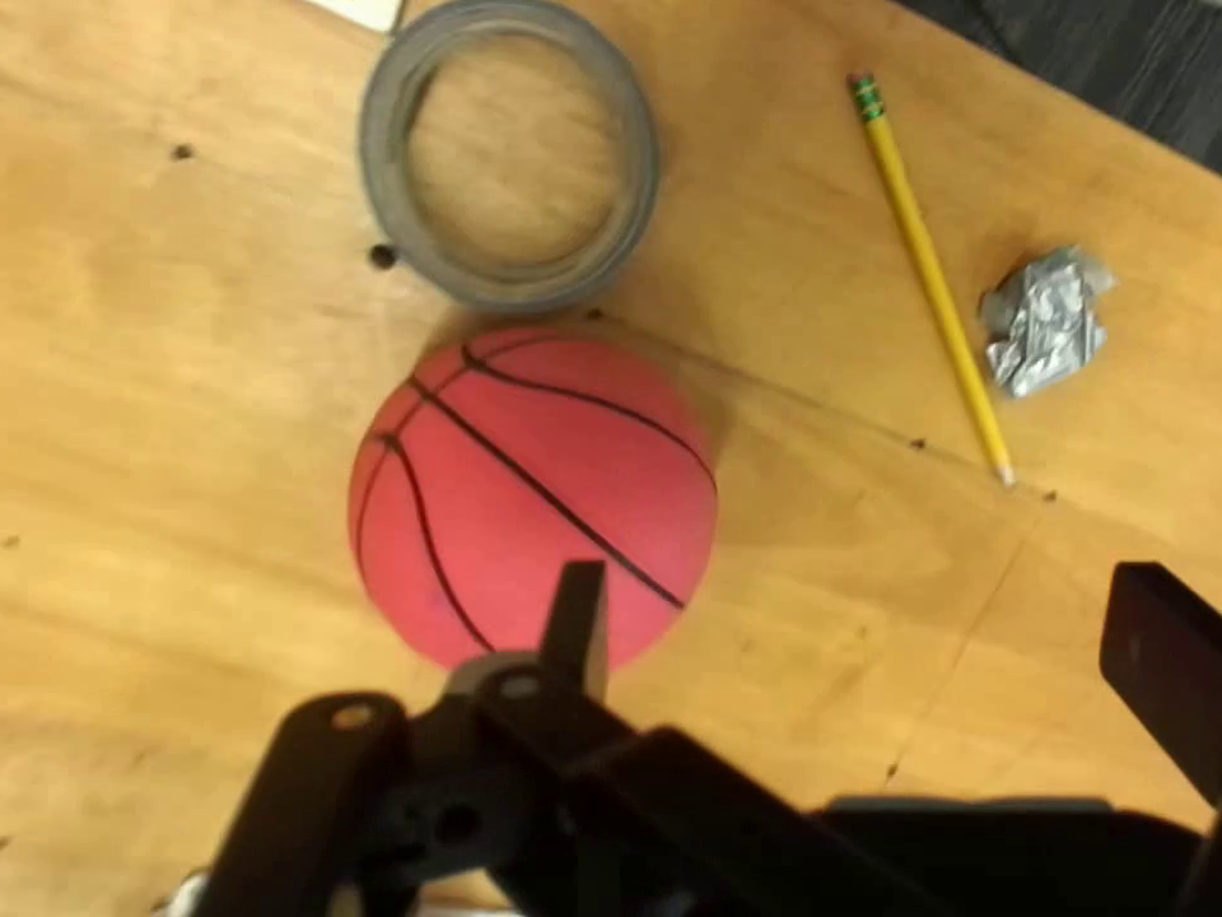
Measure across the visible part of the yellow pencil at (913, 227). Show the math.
Real size ≈ 17.7 cm
Edges: (858, 74), (1007, 484)
Size in the image = √((1007 − 858)² + (484 − 74)²) = 436 px
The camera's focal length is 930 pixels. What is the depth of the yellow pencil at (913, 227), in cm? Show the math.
Depth = focal length × real size / size in the image = 930 × 17.7 / 436 = 37.8 cm
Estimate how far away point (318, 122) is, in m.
0.31
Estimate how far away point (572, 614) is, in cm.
13.6
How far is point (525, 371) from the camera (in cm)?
29.3
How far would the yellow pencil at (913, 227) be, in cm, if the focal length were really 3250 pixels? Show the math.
Depth = focal length × real size / size in the image = 3250 × 17.7 / 436 = 131.9 cm
